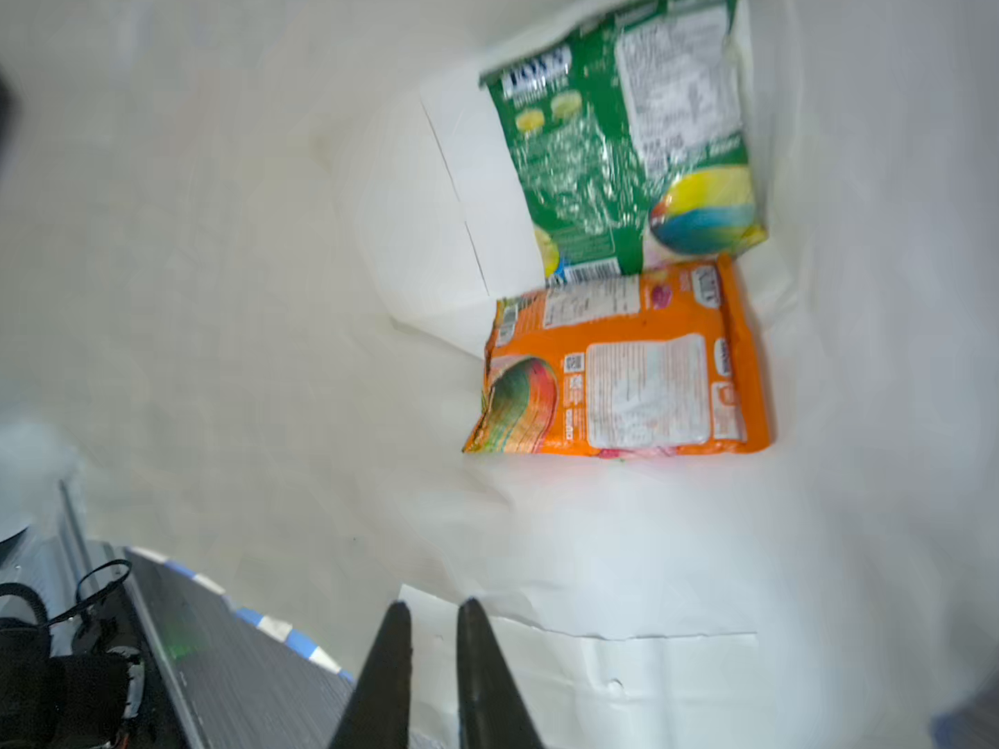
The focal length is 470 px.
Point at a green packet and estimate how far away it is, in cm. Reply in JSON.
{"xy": [619, 110], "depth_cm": 27.4}
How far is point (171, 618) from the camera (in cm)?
41.8
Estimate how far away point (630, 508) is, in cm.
26.3
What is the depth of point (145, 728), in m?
0.382
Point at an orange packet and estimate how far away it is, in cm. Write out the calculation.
Pixel: (624, 367)
Edges: (485, 365), (755, 353)
Size in the image = √((755 - 485)² + (365 - 353)²) = 270 px
True size ≈ 15.7 cm
Depth = focal length × true size / size in the image = 470 × 15.7 / 270 = 27.3 cm
